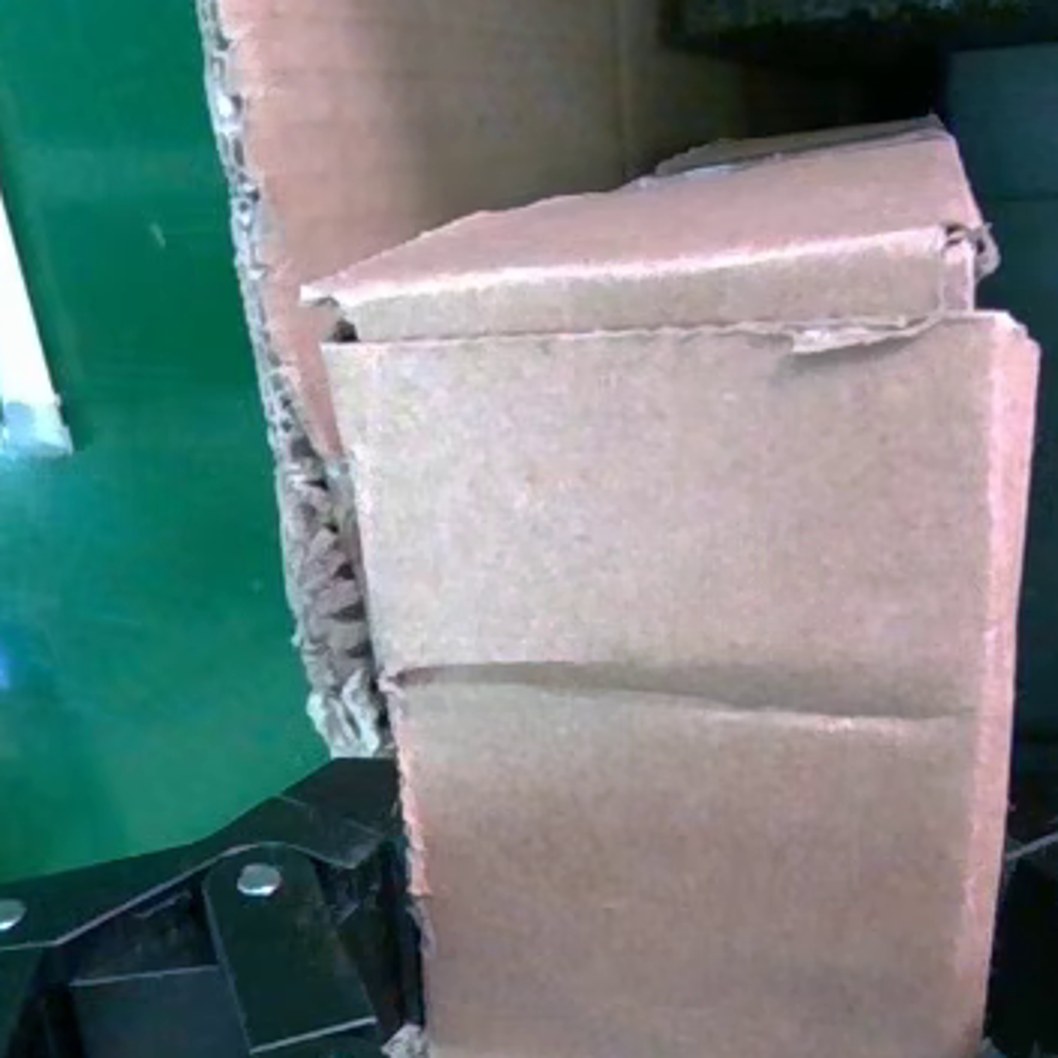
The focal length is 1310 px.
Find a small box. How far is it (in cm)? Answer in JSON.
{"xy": [695, 701], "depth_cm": 12.3}
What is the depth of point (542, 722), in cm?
12.9
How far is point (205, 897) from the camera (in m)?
0.126
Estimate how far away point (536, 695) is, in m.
0.128
